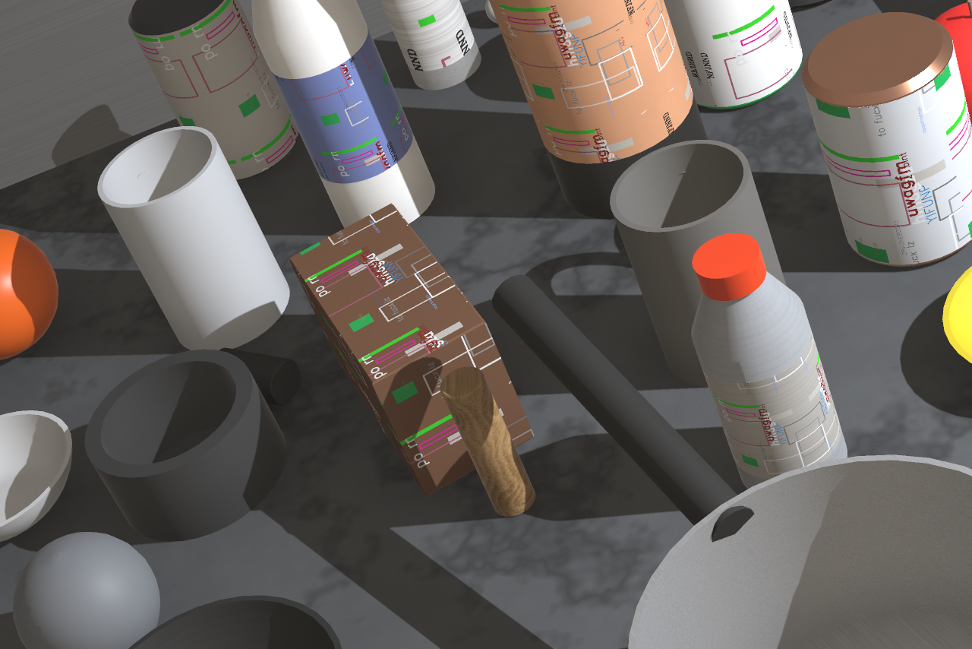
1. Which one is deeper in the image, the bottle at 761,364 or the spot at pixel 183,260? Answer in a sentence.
I think the spot at pixel 183,260.
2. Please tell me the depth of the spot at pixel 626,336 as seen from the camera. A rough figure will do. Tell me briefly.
Approximately 112 centimeters.
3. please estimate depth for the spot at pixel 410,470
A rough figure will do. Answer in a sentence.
I'd say 109 centimeters.
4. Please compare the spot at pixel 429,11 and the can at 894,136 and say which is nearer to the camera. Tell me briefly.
Looks like the can at 894,136.
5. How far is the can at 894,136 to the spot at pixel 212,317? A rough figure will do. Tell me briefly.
About 40 centimeters, straight-line.
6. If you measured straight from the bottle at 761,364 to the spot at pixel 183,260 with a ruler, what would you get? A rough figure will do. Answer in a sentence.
It's about 38 centimeters.
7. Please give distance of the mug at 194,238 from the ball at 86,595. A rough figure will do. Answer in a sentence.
The distance is about 24 centimeters.
